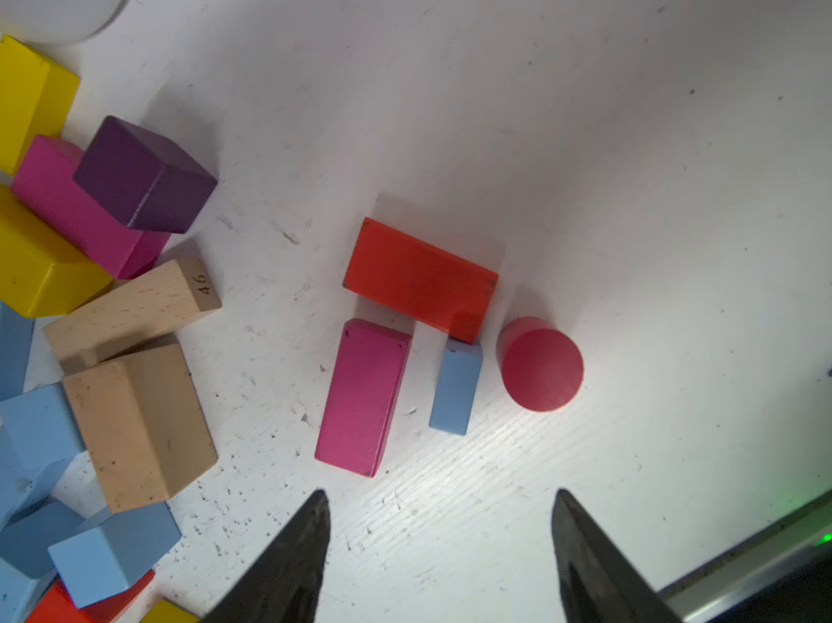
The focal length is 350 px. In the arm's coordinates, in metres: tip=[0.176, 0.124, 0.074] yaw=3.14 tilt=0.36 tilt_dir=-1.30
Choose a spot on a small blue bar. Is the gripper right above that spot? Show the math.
Small blue bar: at (456, 386)
Spot straight below the gripper: (454, 437)
Offset right in the picture: about 0.001 m
Offset up in the picture: about 0.020 m
Picture right, in the arm's axes = (cos(yaw), sin(yaw)) = (cos(3.14), sin(3.14)) = (-1.000, 0.002)
Picture up, in the arm's axes = (-sin(yaw), cos(yaw)) = (-0.002, -1.000)
Move = offset right * picture right + offset up * picture up = 0.001 * (-1.000, 0.002) + 0.020 * (-0.002, -1.000) = (-0.001, -0.020) m
Target = tip + move = (0.176, 0.124) + (-0.001, -0.020) = (0.175, 0.104) m
Distance to move = sqrt((-0.001)^2 + (-0.020)^2) = 0.02002 m
Lined up (within 0.02 m)? 0.02002 >= 0.02, so no
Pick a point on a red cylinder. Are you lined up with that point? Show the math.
Red cylinder: at (540, 368)
Spot straight below the gripper: (454, 437)
Offset right in the picture: about 0.031 m
Offset up in the picture: about 0.027 m
Picture right, in the arm's axes = (cos(yaw), sin(yaw)) = (cos(3.14), sin(3.14)) = (-1.000, 0.002)
Picture up, in the arm's axes = (-sin(yaw), cos(yaw)) = (-0.002, -1.000)
Move = offset right * picture right + offset up * picture up = 0.031 * (-1.000, 0.002) + 0.027 * (-0.002, -1.000) = (-0.031, -0.027) m
Target = tip + move = (0.176, 0.124) + (-0.031, -0.027) = (0.145, 0.097) m
Distance to move = sqrt((-0.031)^2 + (-0.027)^2) = 0.041 m
Lined up (within 0.02 m)? 0.041 >= 0.02, so no
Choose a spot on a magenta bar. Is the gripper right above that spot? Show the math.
Magenta bar: at (363, 397)
Spot straight below the gripper: (454, 437)
Offset right in the picture: about -0.040 m
Offset up in the picture: about 0.009 m
Picture right, in the arm's axes = (cos(yaw), sin(yaw)) = (cos(3.14), sin(3.14)) = (-1.000, 0.002)
Picture up, in the arm's axes = (-sin(yaw), cos(yaw)) = (-0.002, -1.000)
Move = offset right * picture right + offset up * picture up = -0.040 * (-1.000, 0.002) + 0.009 * (-0.002, -1.000) = (0.040, -0.009) m
Target = tip + move = (0.176, 0.124) + (0.040, -0.009) = (0.216, 0.115) m
Distance to move = sqrt(0.040^2 + (-0.009)^2) = 0.041 m
Lined up (within 0.02 m)? 0.041 >= 0.02, so no
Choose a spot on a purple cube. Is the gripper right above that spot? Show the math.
Purple cube: at (145, 176)
Spot straight below the gripper: (454, 437)
Offset right in the picture: about -0.119 m
Offset up in the picture: about 0.092 m
Picture right, in the arm's axes = (cos(yaw), sin(yaw)) = (cos(3.14), sin(3.14)) = (-1.000, 0.002)
Picture up, in the arm's axes = (-sin(yaw), cos(yaw)) = (-0.002, -1.000)
Move = offset right * picture right + offset up * picture up = -0.119 * (-1.000, 0.002) + 0.092 * (-0.002, -1.000) = (0.119, -0.092) m
Target = tip + move = (0.176, 0.124) + (0.119, -0.092) = (0.295, 0.032) m
Distance to move = sqrt(0.119^2 + (-0.092)^2) = 0.150 m
Lined up (within 0.02 m)? 0.150 >= 0.02, so no
